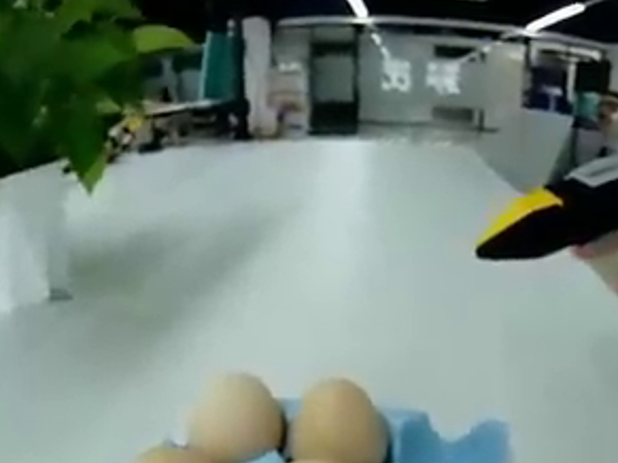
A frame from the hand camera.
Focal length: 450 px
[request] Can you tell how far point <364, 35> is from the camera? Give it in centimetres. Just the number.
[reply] 533.8
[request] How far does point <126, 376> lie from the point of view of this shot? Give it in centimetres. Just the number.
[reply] 26.8
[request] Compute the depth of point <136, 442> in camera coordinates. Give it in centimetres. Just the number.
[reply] 21.0
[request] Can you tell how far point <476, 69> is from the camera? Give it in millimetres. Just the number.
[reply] 5198
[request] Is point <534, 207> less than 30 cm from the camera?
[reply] yes
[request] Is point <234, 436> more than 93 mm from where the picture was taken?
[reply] yes
